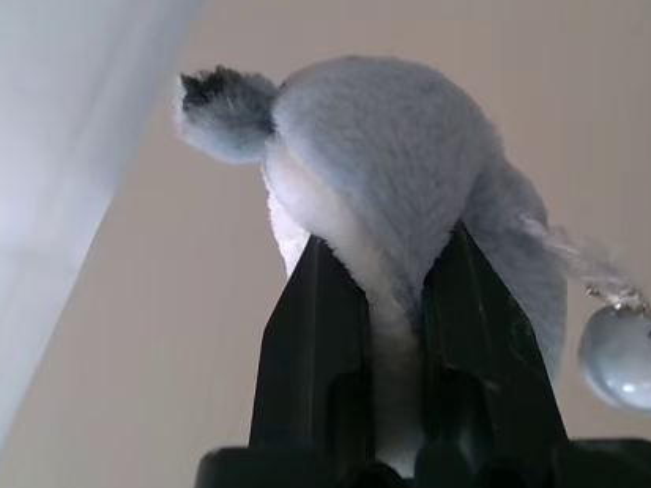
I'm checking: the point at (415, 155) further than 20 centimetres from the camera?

no

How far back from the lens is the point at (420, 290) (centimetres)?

Roughly 10.0 centimetres.

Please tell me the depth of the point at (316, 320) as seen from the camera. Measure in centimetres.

Somewhere near 9.1 centimetres.

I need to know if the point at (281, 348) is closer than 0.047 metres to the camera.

no

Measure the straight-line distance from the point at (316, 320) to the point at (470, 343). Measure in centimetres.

Looks like 2.2 centimetres.

